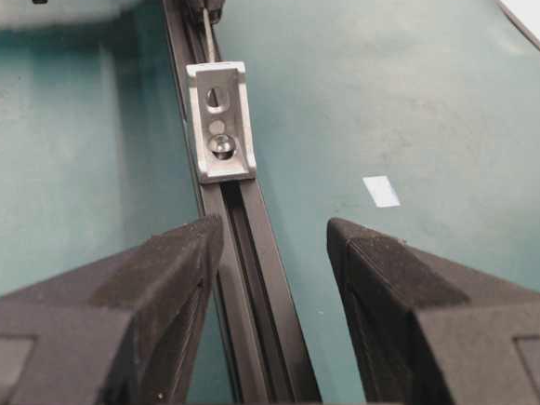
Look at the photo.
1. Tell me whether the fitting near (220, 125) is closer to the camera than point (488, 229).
Yes
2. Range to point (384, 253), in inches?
About 4.9 in from the camera.
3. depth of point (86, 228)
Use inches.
It's about 8.7 in away.
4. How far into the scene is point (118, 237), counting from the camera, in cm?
I'd say 21.9 cm.
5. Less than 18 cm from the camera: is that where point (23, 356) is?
Yes
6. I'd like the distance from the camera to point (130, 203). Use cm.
I'd estimate 23.2 cm.
